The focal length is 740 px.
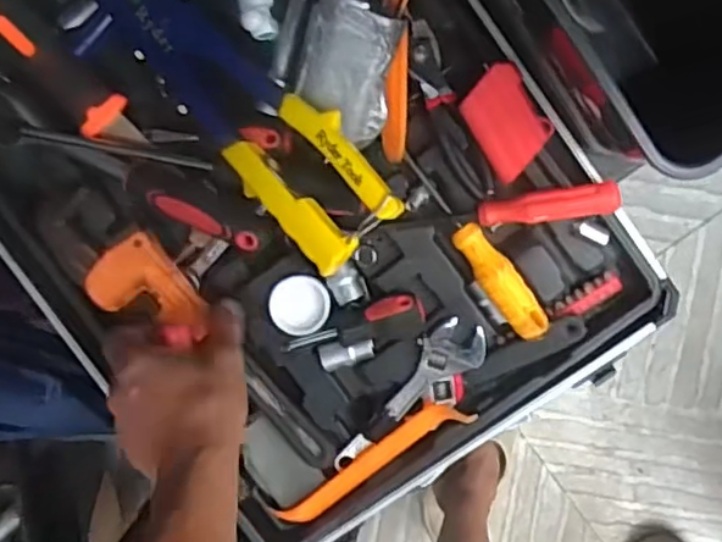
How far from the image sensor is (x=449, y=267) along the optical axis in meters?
0.515

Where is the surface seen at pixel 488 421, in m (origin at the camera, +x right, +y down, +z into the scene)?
(0.089, 0.104, 0.513)

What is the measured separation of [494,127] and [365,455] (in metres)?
0.250

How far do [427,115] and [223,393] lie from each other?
22.6 cm

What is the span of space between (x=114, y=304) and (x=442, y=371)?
0.230 m

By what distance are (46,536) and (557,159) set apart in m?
0.562

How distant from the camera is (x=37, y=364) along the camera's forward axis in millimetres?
592

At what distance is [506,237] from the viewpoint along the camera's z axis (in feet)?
1.687

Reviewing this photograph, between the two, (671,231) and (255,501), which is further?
(671,231)

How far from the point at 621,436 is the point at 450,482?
0.229 meters

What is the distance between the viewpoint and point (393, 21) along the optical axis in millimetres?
452

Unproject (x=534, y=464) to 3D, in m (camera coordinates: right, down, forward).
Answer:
(0.213, 0.235, 0.902)

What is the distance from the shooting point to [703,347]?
85.9cm

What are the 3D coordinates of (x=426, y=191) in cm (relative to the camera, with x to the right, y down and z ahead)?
(4.5, -5.5, 50.6)

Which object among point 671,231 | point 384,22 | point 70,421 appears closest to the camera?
point 384,22

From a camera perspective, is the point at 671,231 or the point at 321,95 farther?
the point at 671,231

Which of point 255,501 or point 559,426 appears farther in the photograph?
point 559,426

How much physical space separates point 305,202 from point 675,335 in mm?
580

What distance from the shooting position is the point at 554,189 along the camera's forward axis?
19.12 inches

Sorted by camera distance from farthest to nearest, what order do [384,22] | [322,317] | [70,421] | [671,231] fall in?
1. [671,231]
2. [70,421]
3. [322,317]
4. [384,22]

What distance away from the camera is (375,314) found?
0.506 metres

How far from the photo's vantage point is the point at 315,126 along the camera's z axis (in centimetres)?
45.8

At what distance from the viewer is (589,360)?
51.0cm
